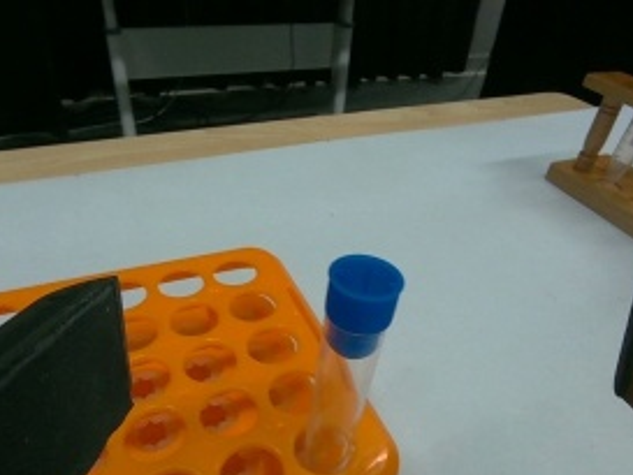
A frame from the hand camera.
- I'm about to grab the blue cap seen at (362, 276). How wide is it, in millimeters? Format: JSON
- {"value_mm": 15}
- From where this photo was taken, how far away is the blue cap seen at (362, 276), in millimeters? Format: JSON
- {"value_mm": 109}
